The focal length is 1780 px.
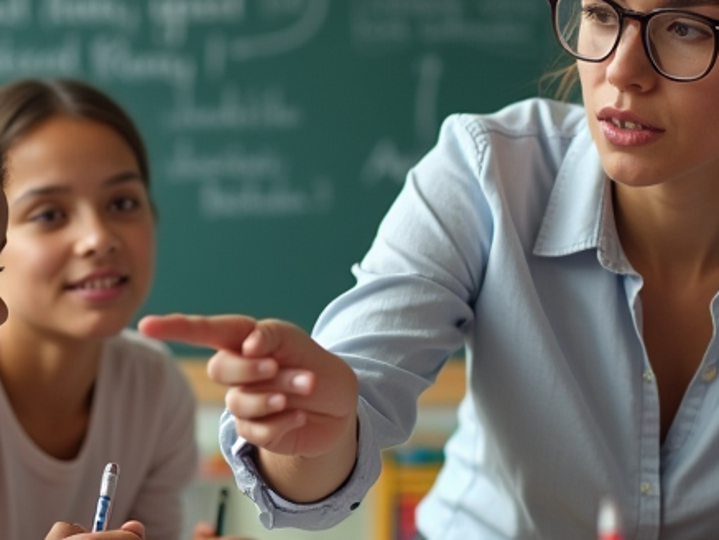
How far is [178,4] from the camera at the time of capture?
406 centimetres

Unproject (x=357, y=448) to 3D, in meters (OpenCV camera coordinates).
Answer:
(0.00, 0.18, 1.77)

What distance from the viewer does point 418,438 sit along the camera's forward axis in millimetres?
3983

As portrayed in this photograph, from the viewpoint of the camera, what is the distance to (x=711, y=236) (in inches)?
78.9

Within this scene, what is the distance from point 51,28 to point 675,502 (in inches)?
97.8

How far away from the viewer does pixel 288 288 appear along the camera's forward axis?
13.3 ft

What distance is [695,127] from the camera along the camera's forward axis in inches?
72.2

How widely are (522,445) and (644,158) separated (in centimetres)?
34

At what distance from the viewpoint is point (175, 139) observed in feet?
13.3

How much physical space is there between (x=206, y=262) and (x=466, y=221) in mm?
2147

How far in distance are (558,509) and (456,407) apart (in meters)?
2.09

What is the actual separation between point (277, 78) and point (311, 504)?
2396mm

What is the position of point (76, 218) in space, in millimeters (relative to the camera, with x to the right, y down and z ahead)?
(-394, -72, 2459)

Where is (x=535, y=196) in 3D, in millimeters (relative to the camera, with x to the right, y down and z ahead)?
(195, -82, 1990)

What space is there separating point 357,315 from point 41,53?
2.33 meters

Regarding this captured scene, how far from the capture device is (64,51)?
13.2 ft

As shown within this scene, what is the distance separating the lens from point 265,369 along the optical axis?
1616 millimetres

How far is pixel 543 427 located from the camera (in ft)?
6.31
